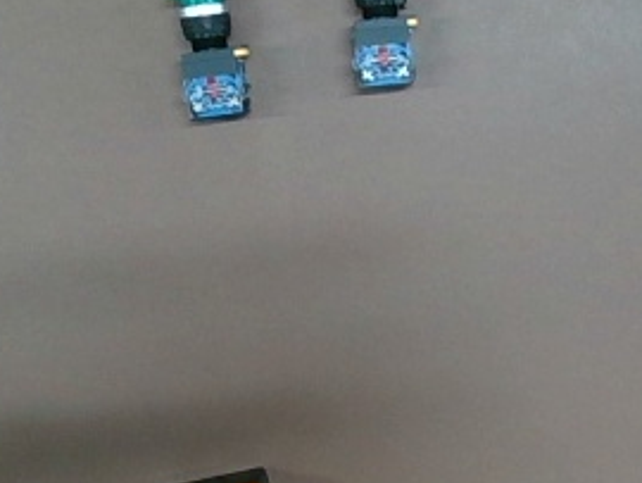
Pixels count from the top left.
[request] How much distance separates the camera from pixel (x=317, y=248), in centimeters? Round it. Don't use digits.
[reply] Sixty centimetres
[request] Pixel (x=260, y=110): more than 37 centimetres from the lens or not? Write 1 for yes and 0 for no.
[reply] 1
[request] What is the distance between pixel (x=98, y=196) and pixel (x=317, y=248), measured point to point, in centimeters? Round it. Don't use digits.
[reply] Fourteen centimetres
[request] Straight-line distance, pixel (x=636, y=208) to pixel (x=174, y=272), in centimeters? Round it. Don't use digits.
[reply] Thirty centimetres
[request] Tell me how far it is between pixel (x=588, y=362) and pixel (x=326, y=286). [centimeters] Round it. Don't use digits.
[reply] Eighteen centimetres
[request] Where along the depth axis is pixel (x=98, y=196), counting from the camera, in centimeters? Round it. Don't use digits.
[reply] Sixty-one centimetres
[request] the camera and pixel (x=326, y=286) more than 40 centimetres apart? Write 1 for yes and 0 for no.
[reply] 1
